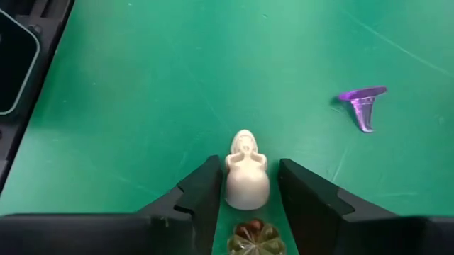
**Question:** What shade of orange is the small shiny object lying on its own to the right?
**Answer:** It isn't orange; the small shiny object on the right is purple.

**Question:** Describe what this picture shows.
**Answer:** Two black gripper fingers are on either side of a small cream object on a green surface, with a few other items nearby.

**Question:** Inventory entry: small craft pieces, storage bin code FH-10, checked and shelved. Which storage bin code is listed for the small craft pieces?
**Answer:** The storage bin code listed is FH-10.

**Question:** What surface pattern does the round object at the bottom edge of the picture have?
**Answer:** Ridges radiating from its centre

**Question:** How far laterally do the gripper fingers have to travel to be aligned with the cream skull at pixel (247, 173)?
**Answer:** Left by 0.004 metres

